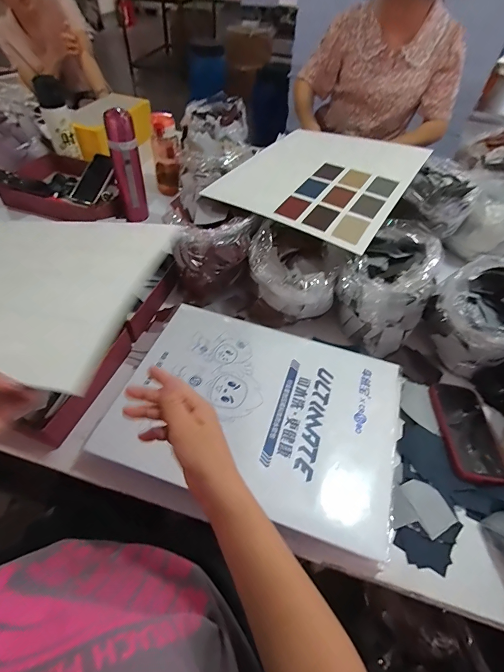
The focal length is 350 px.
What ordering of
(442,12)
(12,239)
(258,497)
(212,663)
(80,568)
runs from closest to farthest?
(212,663) < (80,568) < (258,497) < (12,239) < (442,12)

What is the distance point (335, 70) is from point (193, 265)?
1030 mm

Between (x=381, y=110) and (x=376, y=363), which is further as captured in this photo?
(x=381, y=110)

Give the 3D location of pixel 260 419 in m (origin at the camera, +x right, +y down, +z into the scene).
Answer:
(0.012, 0.125, 0.525)

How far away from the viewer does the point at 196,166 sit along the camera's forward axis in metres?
0.886

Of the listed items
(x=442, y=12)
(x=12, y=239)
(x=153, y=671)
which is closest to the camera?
(x=153, y=671)

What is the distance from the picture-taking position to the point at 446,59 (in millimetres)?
1091

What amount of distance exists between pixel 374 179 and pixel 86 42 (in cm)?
122.8

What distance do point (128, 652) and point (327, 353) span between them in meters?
0.487

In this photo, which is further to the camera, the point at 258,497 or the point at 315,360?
the point at 315,360

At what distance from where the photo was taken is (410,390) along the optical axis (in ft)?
2.041

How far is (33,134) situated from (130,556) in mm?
1106

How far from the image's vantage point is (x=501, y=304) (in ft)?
2.009

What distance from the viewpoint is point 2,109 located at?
34.91 inches

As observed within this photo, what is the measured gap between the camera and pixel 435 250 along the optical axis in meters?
0.629

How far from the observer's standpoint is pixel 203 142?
92.2 centimetres

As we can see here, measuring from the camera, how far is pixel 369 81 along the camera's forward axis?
1150 millimetres

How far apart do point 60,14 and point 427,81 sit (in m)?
1.255

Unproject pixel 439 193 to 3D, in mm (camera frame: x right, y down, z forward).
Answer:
(397, -301, 743)

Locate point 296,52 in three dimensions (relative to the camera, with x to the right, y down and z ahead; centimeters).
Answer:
(24.6, -157.2, 194.4)

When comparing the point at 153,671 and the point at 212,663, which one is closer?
the point at 153,671

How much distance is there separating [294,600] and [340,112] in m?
1.466

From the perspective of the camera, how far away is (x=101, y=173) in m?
0.988
